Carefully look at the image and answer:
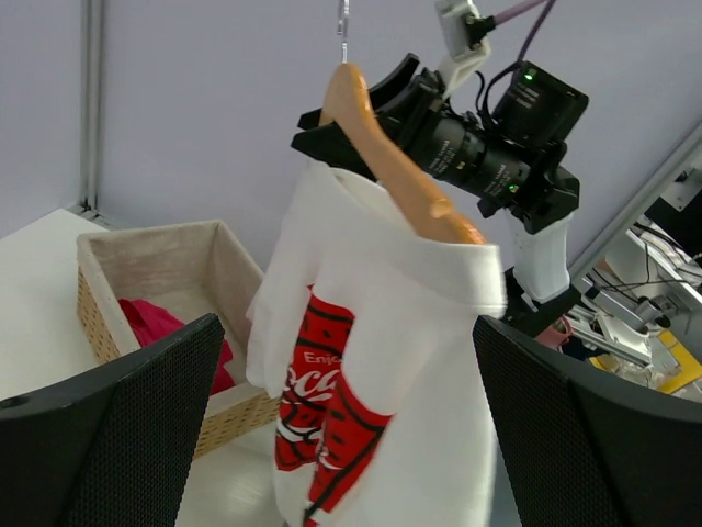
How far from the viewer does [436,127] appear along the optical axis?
0.351m

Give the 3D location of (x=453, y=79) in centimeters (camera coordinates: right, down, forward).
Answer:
(8.1, -15.1, 34.2)

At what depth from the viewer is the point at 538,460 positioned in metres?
0.097

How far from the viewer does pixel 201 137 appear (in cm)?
87.8

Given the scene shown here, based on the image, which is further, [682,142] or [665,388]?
[665,388]

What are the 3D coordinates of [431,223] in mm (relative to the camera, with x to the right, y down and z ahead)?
(37, -21, 203)

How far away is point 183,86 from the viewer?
32.55 inches

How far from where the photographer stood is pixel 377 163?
0.844 ft

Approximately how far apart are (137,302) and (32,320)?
16.5 centimetres

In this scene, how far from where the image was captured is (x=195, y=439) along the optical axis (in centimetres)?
12.0

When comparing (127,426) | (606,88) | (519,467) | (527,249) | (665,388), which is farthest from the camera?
(665,388)

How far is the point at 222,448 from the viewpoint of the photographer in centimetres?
67.8

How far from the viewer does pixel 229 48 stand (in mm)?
773

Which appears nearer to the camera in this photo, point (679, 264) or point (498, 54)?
point (498, 54)

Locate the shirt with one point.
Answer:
(417, 329)

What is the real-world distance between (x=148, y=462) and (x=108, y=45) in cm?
95.6

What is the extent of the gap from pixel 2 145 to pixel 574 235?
3.466 ft

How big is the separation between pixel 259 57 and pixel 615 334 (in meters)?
1.341
